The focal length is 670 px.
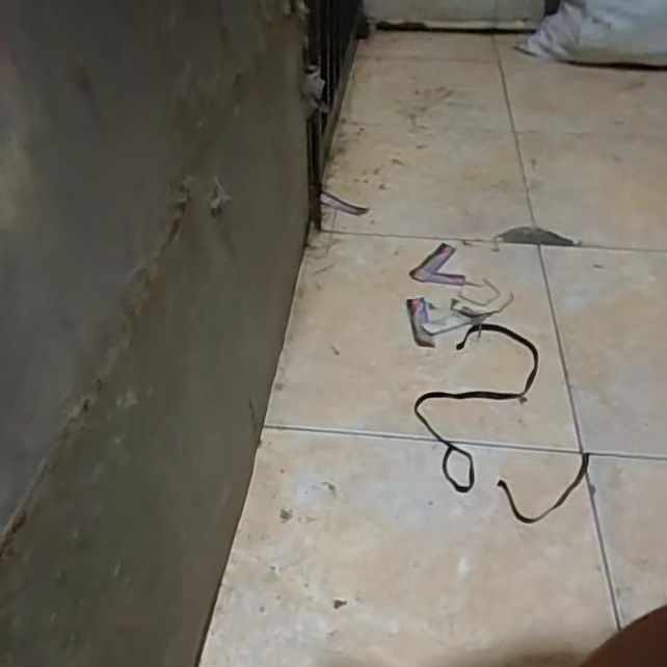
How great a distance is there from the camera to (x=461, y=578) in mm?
610

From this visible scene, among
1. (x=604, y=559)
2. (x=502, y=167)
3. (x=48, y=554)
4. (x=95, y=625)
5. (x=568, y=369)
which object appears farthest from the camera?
(x=502, y=167)

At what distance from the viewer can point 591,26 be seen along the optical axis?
5.280 feet

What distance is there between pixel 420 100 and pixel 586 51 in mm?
497

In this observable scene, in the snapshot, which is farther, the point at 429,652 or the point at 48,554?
the point at 429,652

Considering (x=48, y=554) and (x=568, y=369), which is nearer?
(x=48, y=554)

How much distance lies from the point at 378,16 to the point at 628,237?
1.037 m

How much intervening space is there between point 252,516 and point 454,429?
0.239 metres

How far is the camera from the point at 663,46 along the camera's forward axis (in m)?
1.597

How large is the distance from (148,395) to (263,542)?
0.321m

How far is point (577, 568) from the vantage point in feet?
2.029

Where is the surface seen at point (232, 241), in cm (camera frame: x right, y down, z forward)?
(-8.2, -7.5, 54.4)

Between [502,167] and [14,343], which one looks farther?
[502,167]

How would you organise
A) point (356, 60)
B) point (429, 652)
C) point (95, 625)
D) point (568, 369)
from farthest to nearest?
point (356, 60)
point (568, 369)
point (429, 652)
point (95, 625)

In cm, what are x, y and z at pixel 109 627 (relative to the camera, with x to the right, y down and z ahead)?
(-11.7, 15.3, 35.0)

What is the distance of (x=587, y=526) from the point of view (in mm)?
653

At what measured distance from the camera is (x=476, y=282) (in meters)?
0.942

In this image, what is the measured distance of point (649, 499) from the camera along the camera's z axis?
2.225 feet

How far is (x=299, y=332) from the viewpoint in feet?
2.868

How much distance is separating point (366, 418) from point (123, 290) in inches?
18.47

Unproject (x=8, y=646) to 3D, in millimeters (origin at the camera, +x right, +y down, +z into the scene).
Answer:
(-124, 119, 255)

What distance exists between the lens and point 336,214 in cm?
107.9

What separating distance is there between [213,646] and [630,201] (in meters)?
0.962
